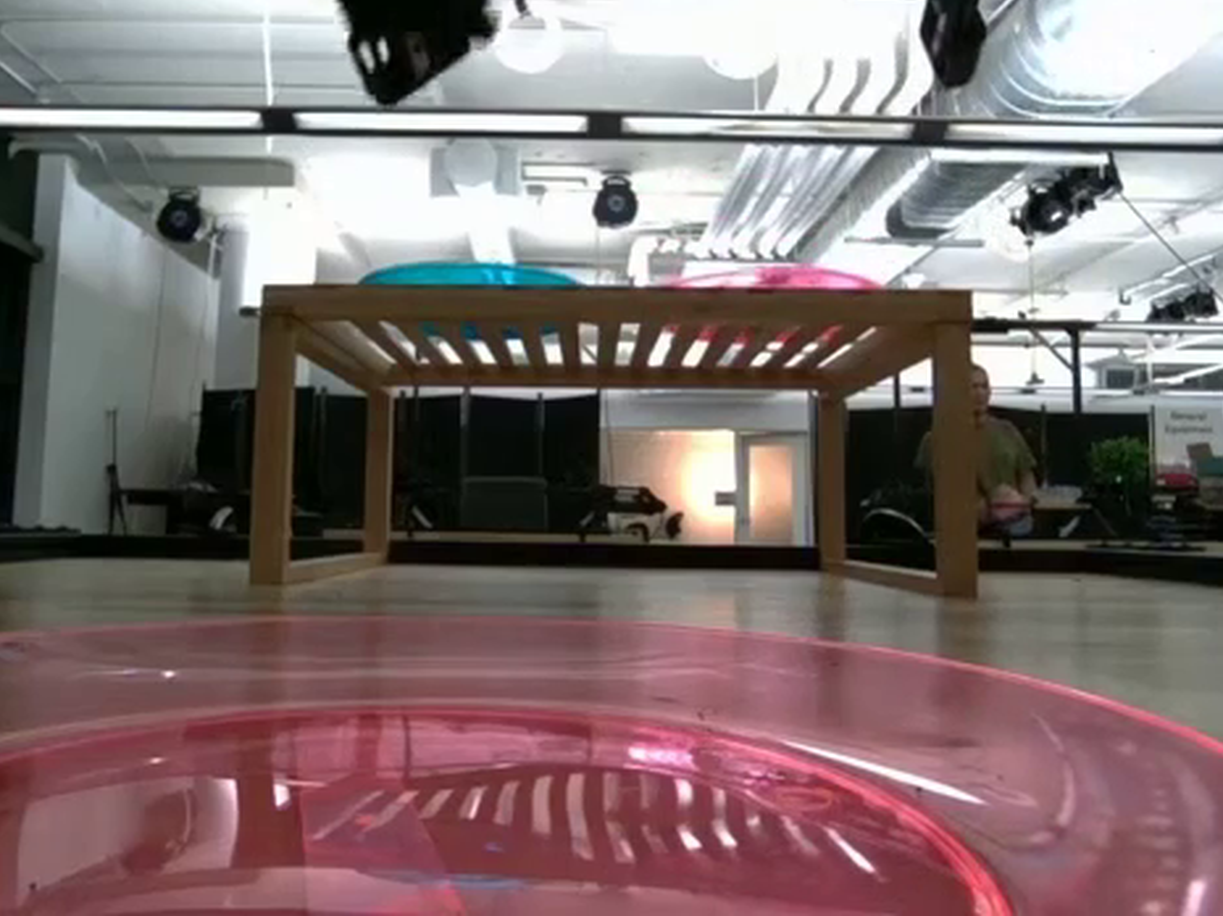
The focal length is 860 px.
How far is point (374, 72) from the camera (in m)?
0.397
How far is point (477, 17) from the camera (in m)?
0.321
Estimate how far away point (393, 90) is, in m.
0.419
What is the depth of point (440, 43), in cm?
42.6
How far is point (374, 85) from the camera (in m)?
0.403
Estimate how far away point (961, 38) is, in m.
0.481
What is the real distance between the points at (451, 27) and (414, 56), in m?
0.093
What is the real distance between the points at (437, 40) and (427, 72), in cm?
2.1
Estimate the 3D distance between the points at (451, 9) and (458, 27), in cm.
0.7
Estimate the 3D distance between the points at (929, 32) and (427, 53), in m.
0.320
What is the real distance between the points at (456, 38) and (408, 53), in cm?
2.6
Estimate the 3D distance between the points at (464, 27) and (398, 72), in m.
0.111
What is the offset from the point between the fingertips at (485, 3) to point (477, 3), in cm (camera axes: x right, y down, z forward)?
-0.4, -0.4, 0.8
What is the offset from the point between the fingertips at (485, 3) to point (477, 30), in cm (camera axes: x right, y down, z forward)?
-0.4, 0.7, 0.7
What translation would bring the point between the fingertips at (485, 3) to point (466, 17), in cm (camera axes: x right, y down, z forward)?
-0.8, 0.2, 0.7
